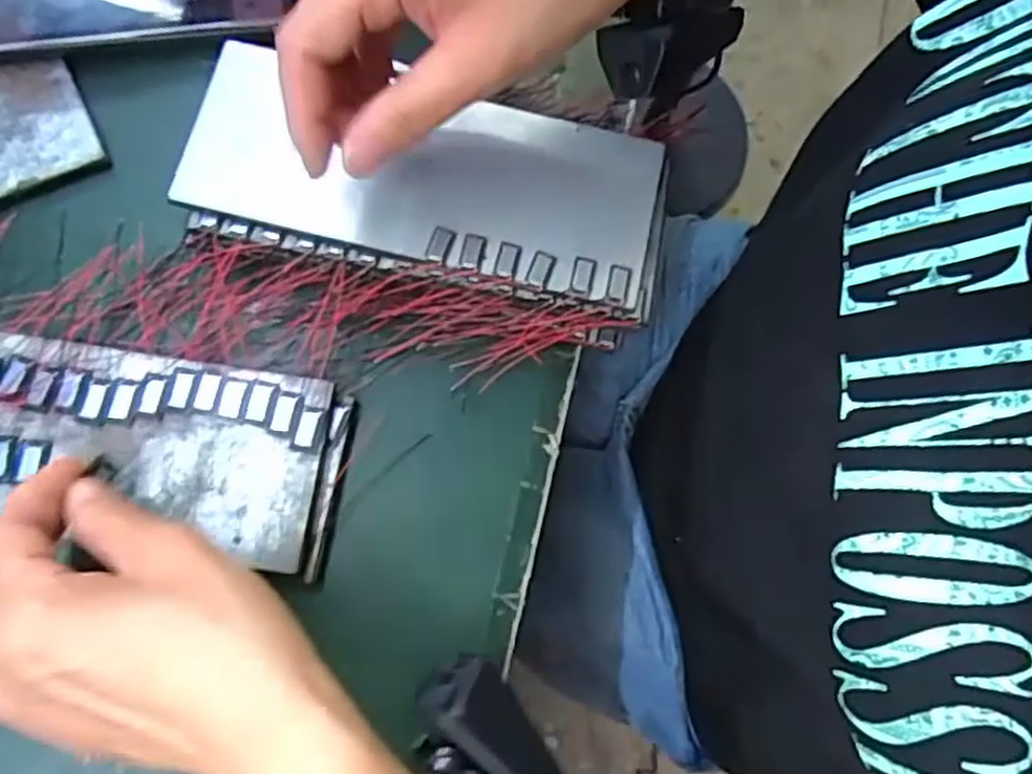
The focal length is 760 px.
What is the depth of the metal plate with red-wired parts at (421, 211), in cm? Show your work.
Endpoints: (195, 120), (656, 252)
Actual size ≈ 20.9 cm
Size in pixels = √((656 − 195)² + (252 − 120)²) = 480 px
Depth = focal length × actual size / size in pixels = 760 × 20.9 / 480 = 33.1 cm
